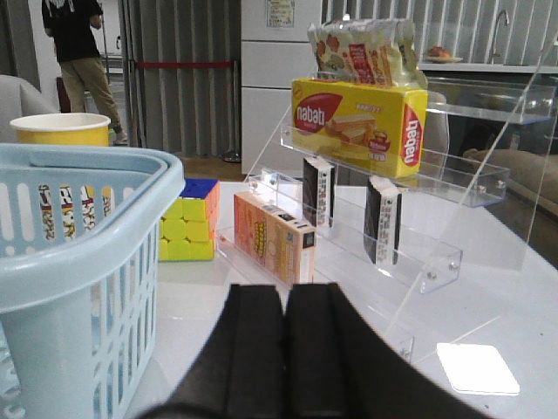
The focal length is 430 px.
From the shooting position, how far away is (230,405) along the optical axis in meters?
0.07

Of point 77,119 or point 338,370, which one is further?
point 77,119

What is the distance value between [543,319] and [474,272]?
110 mm

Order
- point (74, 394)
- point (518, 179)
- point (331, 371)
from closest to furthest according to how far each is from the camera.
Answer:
point (331, 371) < point (74, 394) < point (518, 179)

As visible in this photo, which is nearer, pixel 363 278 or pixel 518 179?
pixel 518 179

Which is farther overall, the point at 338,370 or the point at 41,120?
the point at 41,120

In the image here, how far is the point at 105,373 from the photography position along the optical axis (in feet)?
0.89

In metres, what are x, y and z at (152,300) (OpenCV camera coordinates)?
(-0.105, 0.086, 0.364)

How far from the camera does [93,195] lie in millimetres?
386

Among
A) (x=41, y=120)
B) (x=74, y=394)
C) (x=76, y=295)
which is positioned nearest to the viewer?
(x=76, y=295)

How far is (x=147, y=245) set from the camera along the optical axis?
32.6cm

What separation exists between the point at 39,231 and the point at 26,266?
9.26 inches

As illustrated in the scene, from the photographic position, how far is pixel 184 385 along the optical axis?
0.07 m

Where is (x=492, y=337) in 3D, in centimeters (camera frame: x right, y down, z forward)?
(22.1, 14.1, 44.3)

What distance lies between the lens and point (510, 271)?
1.901ft

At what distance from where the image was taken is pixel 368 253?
0.43 meters

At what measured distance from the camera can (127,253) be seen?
0.23 metres

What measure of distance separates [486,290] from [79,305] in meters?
0.48

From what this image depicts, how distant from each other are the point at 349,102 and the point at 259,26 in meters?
2.90

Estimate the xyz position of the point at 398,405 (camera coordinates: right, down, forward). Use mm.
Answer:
(18, 31, 65)

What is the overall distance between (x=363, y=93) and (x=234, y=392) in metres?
0.44

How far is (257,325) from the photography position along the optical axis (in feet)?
0.30

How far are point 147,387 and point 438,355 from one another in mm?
268
